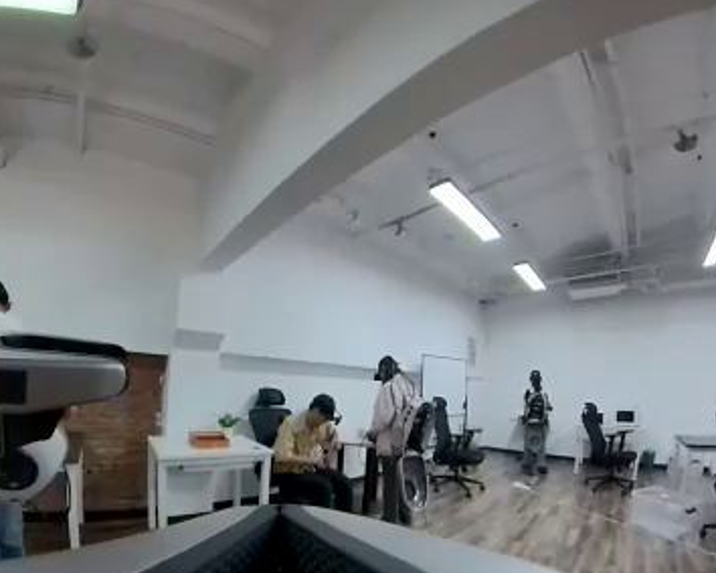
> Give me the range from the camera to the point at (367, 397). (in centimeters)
387 cm
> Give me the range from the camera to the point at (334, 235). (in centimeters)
390 cm
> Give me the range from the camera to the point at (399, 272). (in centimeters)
470 cm
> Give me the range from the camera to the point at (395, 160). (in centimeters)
316 cm
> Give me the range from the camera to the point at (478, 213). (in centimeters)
306 cm
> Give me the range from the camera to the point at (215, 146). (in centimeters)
238 cm
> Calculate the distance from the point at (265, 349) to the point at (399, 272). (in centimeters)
248 cm
